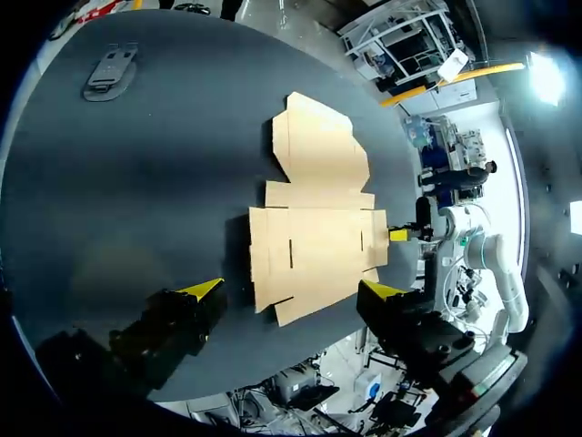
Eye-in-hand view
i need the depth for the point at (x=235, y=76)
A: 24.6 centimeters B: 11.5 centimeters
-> A
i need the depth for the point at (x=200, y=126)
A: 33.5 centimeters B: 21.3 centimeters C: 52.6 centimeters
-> B
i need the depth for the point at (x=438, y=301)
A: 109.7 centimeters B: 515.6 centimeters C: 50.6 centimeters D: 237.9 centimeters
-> A
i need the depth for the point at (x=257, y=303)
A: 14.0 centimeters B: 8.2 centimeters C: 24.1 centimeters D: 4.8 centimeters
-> C
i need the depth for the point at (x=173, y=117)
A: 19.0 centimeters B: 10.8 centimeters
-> A
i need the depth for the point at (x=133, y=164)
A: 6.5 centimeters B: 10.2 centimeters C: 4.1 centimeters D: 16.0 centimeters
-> D
